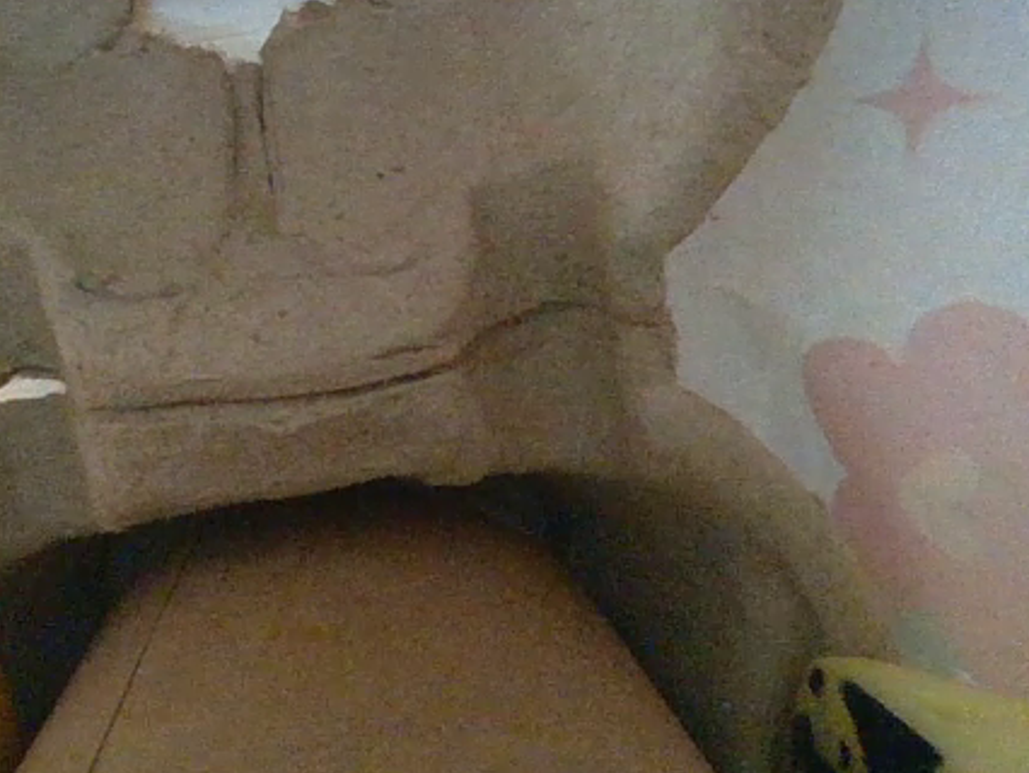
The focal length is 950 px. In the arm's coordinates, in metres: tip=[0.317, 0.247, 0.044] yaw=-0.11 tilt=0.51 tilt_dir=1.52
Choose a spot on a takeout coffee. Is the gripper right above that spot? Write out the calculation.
Takeout coffee: pixel (356, 665)
Where the gripper would land: (407, 711)
Offset right in the image ≈ -0.003 m
Offset up in the image ≈ 0.010 m
Image right, in the arm's axes = (cos(yaw), sin(yaw)) = (cos(-0.11), sin(-0.11)) = (0.994, -0.110)
Image up, in the arm's axes = (-sin(yaw), cos(yaw)) = (0.110, 0.994)
Move = offset right × image right + offset up × image up = -0.003 × (0.994, -0.110) + 0.010 × (0.110, 0.994) = (-0.002, 0.010) m
Target = tip + move = (0.317, 0.247) + (-0.002, 0.010) = (0.315, 0.257) m
Distance to move = √((-0.002)² + 0.010²) = 0.010 m
Lined up (within 0.02 m)? 0.010 < 0.02, so yes
